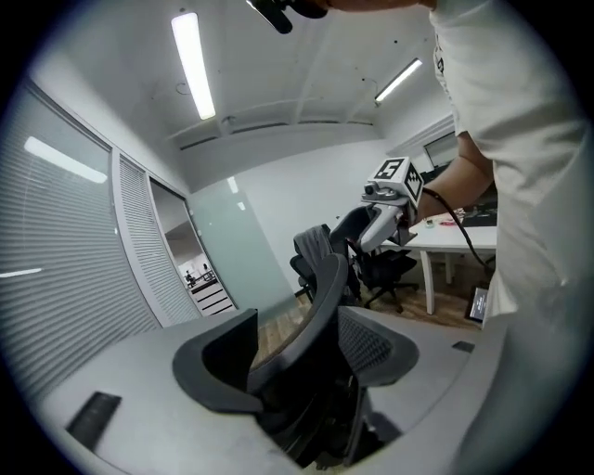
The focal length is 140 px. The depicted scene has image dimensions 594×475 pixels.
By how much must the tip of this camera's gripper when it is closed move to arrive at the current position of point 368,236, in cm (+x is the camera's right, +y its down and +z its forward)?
(9.1, -5.6, 7.5)

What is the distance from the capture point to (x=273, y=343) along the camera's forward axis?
1.669 meters

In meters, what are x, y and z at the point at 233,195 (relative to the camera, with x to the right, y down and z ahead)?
(-1.184, -0.774, 2.335)

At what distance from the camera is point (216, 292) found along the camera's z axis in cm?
251.8

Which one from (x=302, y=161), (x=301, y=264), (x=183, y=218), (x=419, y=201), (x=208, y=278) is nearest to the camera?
(x=419, y=201)

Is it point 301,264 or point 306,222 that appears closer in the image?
point 301,264

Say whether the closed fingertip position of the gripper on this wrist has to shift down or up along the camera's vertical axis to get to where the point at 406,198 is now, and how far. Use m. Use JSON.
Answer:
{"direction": "up", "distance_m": 0.118}

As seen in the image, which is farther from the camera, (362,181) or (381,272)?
(362,181)

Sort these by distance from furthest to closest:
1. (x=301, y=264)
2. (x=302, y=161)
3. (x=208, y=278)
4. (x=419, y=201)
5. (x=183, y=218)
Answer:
(x=302, y=161) → (x=208, y=278) → (x=183, y=218) → (x=301, y=264) → (x=419, y=201)

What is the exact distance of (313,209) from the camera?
274.3 centimetres

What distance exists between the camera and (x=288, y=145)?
273.7cm

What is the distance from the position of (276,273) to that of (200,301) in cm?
179.6

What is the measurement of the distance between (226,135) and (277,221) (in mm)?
2233

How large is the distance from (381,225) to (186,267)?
120.05 inches

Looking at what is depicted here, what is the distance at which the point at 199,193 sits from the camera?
2.143 metres

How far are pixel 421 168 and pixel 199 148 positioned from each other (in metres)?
5.807

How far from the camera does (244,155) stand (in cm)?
248.5

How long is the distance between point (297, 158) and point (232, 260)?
7.972 ft

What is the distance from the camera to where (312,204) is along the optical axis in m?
2.748

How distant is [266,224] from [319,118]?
317.7cm

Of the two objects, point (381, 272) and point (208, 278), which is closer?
point (381, 272)

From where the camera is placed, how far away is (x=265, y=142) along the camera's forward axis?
8.589ft

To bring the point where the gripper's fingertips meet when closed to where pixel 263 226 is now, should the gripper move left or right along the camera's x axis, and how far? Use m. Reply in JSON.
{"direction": "left", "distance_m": 0.655}

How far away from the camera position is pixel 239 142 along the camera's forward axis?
2.479 m

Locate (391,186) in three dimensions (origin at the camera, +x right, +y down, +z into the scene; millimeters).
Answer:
(158, -87, 205)

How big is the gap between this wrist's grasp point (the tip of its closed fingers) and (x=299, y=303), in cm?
261.9

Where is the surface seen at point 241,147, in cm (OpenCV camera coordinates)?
(-118.1, -187.0, 248.1)
